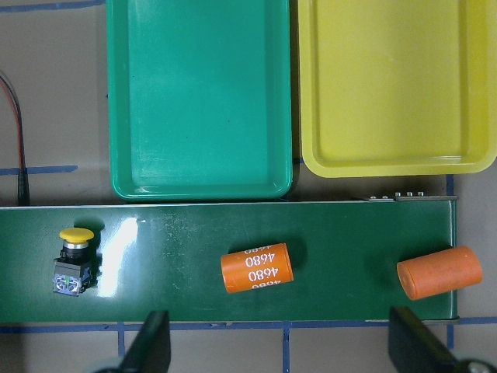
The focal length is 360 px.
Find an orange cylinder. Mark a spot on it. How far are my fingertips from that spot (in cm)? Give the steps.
Where the fingertips would meet: pixel (276, 316), depth ≈ 16.0 cm
Orange cylinder: pixel (261, 267), depth ≈ 43.2 cm
Ahead = object depth - fingertip depth = 43.2 - 16.0 = 27.2 cm
Right of the fingertips ≈ 0.2 cm
Down from the fingertips ≈ 3.9 cm
Total distance = sqrt(ahead^2 + right^2 + down^2) = sqrt(27.2^2 + 0.2^2 + 3.9^2) = 27.5 cm
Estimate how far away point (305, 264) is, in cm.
45.6
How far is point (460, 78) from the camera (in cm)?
50.4
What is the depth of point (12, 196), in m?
0.534
